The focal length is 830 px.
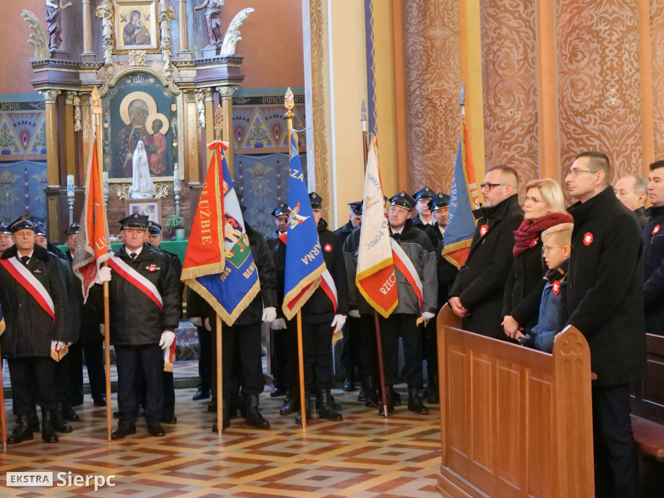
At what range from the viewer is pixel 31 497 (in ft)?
16.5

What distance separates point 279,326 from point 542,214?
3504 mm

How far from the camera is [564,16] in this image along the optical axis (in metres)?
5.63

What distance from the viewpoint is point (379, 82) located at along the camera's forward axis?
10.1 metres

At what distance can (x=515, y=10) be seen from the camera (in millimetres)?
6219

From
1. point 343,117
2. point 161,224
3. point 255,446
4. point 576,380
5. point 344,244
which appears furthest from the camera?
point 161,224

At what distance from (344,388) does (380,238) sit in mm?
2165

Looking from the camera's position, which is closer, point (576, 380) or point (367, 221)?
point (576, 380)

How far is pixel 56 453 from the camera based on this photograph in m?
6.21

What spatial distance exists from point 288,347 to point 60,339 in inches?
82.8

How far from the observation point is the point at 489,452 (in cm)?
421

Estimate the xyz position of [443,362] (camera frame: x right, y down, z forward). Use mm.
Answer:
(661, 677, 4957)

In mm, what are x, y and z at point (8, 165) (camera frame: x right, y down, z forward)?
(-6164, -1589, 15891)

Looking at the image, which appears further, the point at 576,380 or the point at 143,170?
the point at 143,170

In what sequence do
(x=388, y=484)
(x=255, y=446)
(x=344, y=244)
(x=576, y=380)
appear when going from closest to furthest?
(x=576, y=380), (x=388, y=484), (x=255, y=446), (x=344, y=244)

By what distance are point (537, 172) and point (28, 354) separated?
13.8ft

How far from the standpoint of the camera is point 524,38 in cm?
620

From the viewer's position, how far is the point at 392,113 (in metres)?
10.1

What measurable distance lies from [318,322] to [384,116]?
3.60m

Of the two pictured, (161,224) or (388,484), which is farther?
(161,224)

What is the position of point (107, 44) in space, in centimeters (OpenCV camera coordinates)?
(-423, -386, 1572)

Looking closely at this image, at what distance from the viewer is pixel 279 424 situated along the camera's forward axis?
7.08m

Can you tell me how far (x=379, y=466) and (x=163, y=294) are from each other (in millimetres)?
2481
